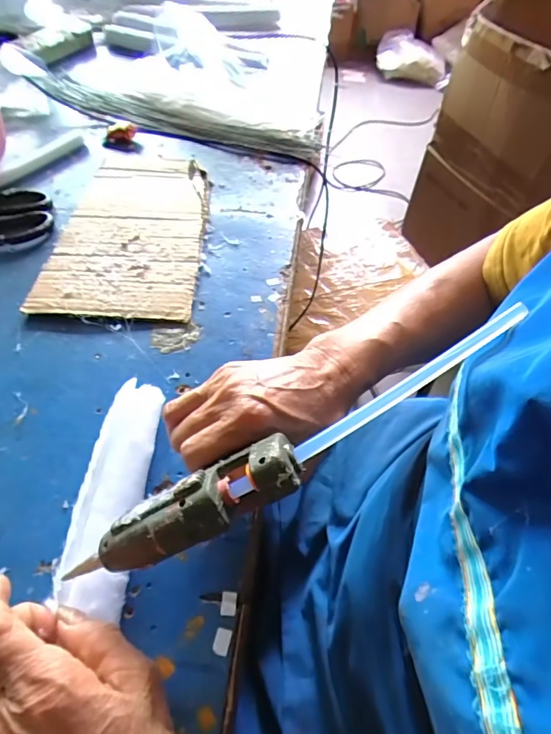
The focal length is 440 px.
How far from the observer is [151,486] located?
11.65 inches

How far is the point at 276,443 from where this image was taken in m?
0.212

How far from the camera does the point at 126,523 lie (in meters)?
0.218

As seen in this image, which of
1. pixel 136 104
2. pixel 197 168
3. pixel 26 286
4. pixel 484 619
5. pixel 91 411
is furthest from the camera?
pixel 136 104

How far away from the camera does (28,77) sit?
2.066ft

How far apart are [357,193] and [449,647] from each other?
5.755 ft

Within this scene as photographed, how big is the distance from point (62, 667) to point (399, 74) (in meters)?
2.539

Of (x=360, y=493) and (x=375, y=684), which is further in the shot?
(x=360, y=493)

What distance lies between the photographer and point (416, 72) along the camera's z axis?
2.066m

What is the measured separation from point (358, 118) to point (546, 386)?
6.891 feet

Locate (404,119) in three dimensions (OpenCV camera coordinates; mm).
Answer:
(578, -1110, 1973)

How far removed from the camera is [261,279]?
426 millimetres

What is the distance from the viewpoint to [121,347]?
0.371 meters

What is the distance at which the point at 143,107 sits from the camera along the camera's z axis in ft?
2.066

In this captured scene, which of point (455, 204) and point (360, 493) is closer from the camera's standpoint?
point (360, 493)

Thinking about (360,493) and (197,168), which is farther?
(197,168)

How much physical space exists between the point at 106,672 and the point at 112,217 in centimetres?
41.7

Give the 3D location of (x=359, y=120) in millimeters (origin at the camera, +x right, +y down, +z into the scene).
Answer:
(367, -1078, 1920)

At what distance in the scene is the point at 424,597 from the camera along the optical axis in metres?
0.193

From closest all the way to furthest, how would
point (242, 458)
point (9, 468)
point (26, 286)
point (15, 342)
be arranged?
point (242, 458)
point (9, 468)
point (15, 342)
point (26, 286)

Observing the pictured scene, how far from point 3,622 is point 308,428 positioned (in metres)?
0.163

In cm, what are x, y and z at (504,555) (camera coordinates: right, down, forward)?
(8.9, 7.3, 17.1)

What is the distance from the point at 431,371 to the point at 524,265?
0.144 m
